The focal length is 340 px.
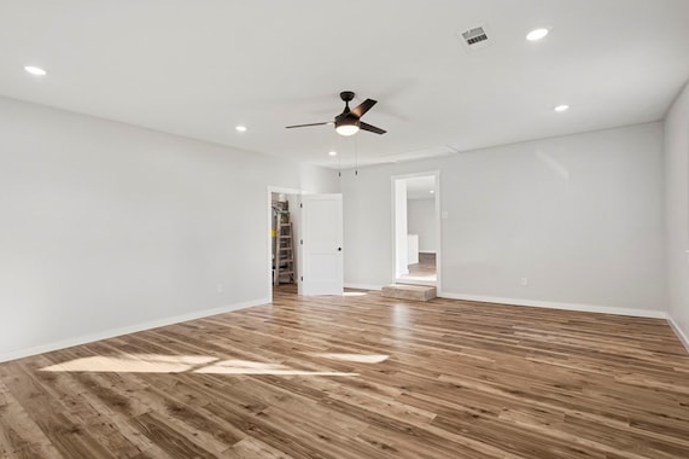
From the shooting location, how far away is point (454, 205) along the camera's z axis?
667 cm

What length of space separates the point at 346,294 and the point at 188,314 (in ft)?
10.4

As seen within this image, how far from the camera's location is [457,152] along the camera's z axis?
653 cm

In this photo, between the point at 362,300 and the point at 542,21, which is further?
the point at 362,300

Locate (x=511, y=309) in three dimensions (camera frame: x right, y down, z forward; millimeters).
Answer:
(2714, 1307, 5652)

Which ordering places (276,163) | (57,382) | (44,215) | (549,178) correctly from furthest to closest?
(276,163), (549,178), (44,215), (57,382)

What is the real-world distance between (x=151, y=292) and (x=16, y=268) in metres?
1.49

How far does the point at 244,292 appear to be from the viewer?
6.12 m

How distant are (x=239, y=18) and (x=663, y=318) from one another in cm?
640

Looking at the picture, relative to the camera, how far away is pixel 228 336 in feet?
14.5

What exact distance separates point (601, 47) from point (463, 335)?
3232 millimetres

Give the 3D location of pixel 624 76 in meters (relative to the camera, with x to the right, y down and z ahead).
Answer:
(2.78, -1.51, 3.42)

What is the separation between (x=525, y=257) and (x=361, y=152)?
3.43 metres

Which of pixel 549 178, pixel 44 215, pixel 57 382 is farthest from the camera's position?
pixel 549 178

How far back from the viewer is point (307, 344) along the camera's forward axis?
13.2ft

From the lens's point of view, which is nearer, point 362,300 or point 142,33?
point 142,33

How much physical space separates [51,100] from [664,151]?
25.5 feet

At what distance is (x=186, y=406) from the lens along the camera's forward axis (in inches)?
103

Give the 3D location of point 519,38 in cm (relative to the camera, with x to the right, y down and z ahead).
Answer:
(135, -148, 266)

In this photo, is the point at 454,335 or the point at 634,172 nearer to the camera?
the point at 454,335

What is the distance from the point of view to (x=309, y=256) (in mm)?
7297

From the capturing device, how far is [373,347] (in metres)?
3.91

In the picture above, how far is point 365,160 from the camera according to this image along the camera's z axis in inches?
282
